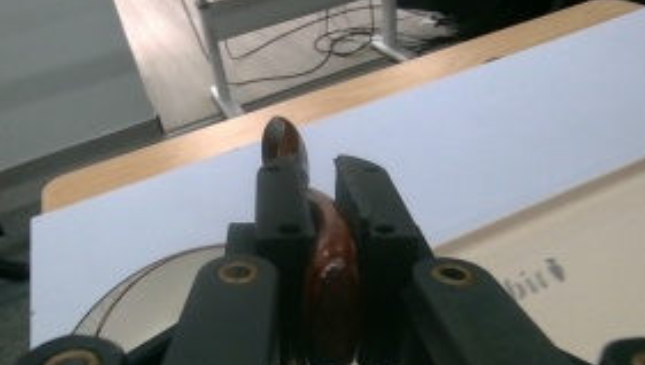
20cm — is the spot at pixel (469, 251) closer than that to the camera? No
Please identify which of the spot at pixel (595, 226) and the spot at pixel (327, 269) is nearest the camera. The spot at pixel (327, 269)
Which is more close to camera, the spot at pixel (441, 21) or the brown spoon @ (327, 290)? The brown spoon @ (327, 290)
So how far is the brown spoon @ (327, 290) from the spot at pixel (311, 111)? 50.7cm
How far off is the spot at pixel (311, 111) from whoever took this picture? 58.1cm
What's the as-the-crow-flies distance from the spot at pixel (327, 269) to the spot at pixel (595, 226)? 33.7cm
